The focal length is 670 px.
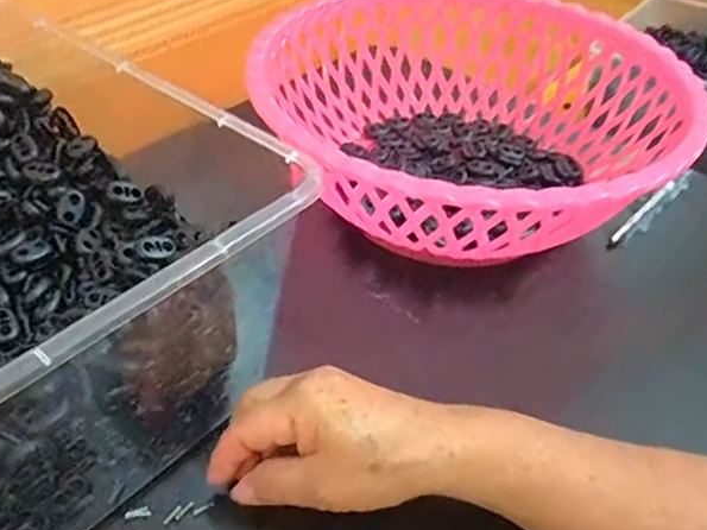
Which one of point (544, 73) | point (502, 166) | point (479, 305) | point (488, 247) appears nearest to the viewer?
point (488, 247)

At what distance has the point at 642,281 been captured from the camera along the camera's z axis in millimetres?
1036

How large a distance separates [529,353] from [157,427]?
3.141ft

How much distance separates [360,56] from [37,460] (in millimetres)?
434

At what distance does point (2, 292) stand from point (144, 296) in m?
0.15

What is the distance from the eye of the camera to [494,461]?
0.947 ft

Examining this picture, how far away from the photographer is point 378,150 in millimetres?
542

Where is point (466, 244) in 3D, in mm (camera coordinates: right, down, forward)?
(69, -12, 419)

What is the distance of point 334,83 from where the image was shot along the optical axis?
56.6 centimetres

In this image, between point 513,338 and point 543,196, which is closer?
point 543,196

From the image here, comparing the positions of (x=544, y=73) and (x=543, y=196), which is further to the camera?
(x=544, y=73)

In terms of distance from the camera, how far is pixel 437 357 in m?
1.21

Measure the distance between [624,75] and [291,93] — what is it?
0.818ft

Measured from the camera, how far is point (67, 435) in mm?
258

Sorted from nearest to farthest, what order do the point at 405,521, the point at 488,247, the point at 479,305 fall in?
the point at 405,521, the point at 488,247, the point at 479,305

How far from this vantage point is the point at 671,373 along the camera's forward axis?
112.0cm

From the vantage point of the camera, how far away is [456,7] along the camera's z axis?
588 mm

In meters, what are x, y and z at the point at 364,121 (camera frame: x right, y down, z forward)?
(0.008, -0.118, 0.580)

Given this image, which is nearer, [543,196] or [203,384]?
[203,384]

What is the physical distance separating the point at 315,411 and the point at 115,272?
0.426 ft

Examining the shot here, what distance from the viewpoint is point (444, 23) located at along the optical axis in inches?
23.33

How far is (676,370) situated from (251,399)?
3.223ft

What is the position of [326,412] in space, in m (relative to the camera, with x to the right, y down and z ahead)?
(-0.012, 0.066, 0.290)
